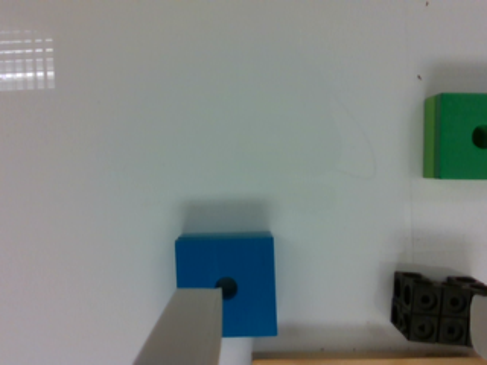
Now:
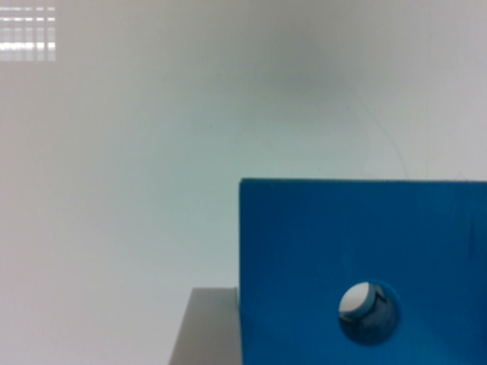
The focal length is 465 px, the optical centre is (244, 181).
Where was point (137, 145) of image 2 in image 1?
[102, 215]
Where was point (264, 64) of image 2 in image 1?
[193, 152]
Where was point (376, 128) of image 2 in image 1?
[278, 194]
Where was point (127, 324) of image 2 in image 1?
[101, 347]
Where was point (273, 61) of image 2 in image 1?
[199, 149]
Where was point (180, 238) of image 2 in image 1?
[137, 281]
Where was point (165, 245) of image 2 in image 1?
[126, 287]
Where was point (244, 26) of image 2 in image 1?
[177, 125]
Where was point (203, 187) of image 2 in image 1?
[152, 243]
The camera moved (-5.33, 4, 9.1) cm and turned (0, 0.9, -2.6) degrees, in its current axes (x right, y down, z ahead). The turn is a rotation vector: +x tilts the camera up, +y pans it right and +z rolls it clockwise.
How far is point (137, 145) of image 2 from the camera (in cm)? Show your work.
Match in image 1: (102, 215)
Lens distortion: small
Without the rotation = (102, 215) rotated by (0, -0.9, 2.6) degrees = (93, 208)
Parallax in y = 208 - 145 = 63 px
Pixels from centre = 208 - 181 = 27 px
Depth = (focal length * move down - pixels from centre * move ahead) / parallax = (465 * 4 - 27 * 9.1) / 63 = (1860 - 245.7) / 63 = 1614.3 / 63 = 25.6 cm
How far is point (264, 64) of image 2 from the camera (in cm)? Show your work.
Match in image 1: (193, 152)
Lens distortion: small
Without the rotation = (193, 152) rotated by (0, -0.9, 2.6) degrees = (187, 149)
Parallax in y = 149 - 64 = 85 px
Pixels from centre = 149 - 181 = -32 px
Depth = (focal length * move down - pixels from centre * move ahead) / parallax = (465 * 4 - (-32) * 9.1) / 85 = (1860 - (-291.2)) / 85 = 2151.2 / 85 = 25.3 cm
